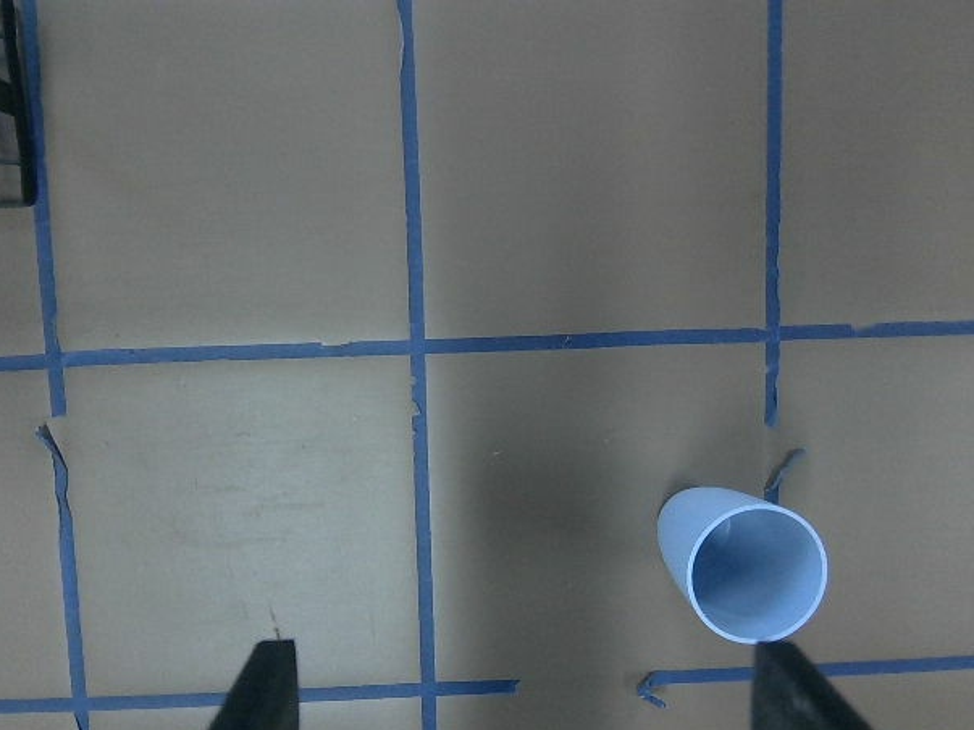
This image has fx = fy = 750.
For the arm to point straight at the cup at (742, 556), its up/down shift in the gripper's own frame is 3.5in down.
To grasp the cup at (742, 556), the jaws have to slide right.
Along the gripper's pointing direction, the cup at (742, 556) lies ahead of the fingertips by 13.0in.
